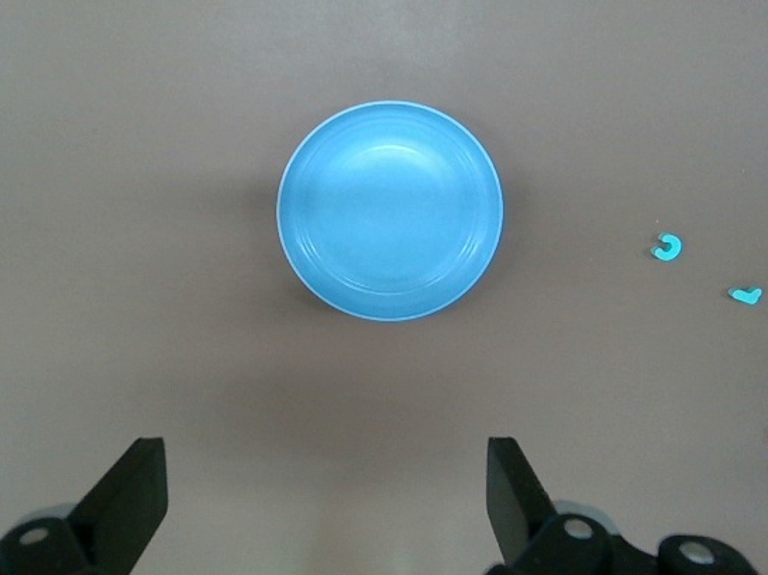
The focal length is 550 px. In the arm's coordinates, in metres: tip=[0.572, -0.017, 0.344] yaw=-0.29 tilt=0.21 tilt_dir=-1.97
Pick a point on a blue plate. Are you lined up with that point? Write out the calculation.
Blue plate: at (391, 198)
Where the gripper would land: (359, 198)
Offset right in the picture ≈ 0.029 m
Offset up in the picture ≈ 0.000 m
Picture right, in the arm's axes = (cos(yaw), sin(yaw)) = (cos(-0.29), sin(-0.29)) = (0.958, -0.286)
Picture up, in the arm's axes = (-sin(yaw), cos(yaw)) = (0.286, 0.958)
Move = offset right * picture right + offset up * picture up = 0.029 * (0.958, -0.286) + 0.000 * (0.286, 0.958) = (0.028, -0.008) m
Goal = tip + move = (0.572, -0.017) + (0.028, -0.008) = (0.600, -0.025) m
Length of the move = sqrt(0.028^2 + (-0.008)^2) = 0.029 m
Lined up (within 0.02 m)? 0.029 >= 0.02, so no
